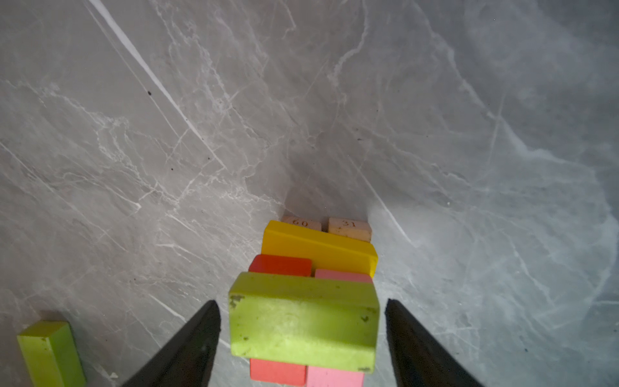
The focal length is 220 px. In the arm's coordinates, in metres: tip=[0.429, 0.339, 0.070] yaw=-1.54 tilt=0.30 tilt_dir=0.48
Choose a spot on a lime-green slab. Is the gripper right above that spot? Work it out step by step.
Lime-green slab: at (303, 321)
Spot straight below the gripper: (299, 311)
Error right in the image ≈ 0.002 m
Error up in the image ≈ 0.002 m
Image right, in the arm's axes = (cos(yaw), sin(yaw)) = (cos(-1.54), sin(-1.54)) = (0.031, -1.000)
Image up, in the arm's axes = (-sin(yaw), cos(yaw)) = (1.000, 0.031)
Move = error right × image right + error up × image up = 0.002 × (0.031, -1.000) + 0.002 × (1.000, 0.031) = (0.002, -0.002) m
Target = tip + move = (0.429, 0.339) + (0.002, -0.002) = (0.431, 0.337) m
Distance to move = √(0.002² + (-0.002)²) = 0.003 m
Lined up (within 0.02 m)? 0.003 < 0.02, so yes
